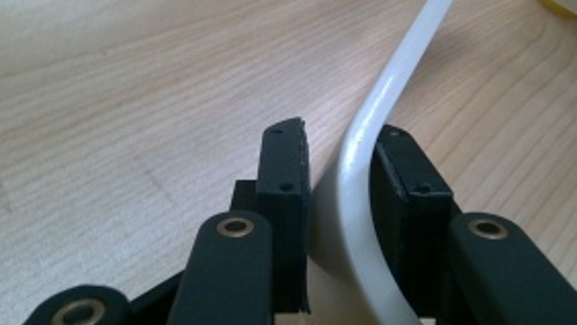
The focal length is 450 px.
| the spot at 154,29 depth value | 6.2 in |
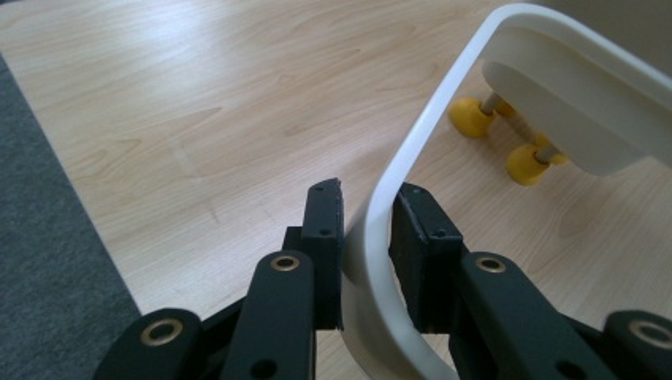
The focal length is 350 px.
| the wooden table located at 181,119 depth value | 11.6 in |
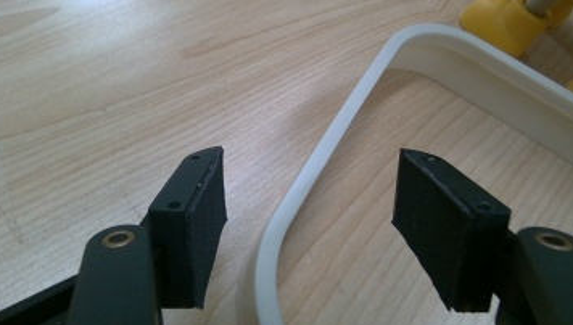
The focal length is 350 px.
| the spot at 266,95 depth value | 6.6 in |
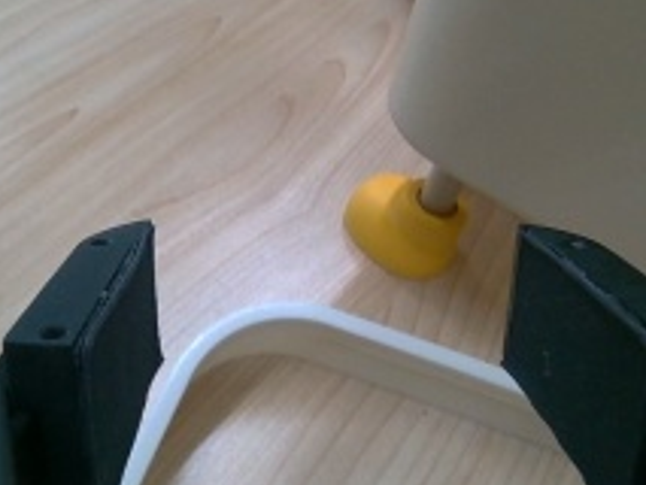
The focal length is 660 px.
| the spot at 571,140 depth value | 6.3 in |
